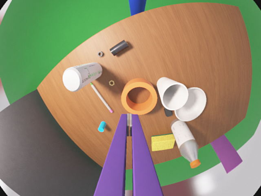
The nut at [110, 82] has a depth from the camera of 0.303 m.
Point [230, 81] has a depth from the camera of 0.267 m.
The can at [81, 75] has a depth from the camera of 0.172 m.
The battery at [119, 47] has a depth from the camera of 0.241 m.
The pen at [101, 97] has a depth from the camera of 0.324 m.
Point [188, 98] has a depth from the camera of 0.311 m.
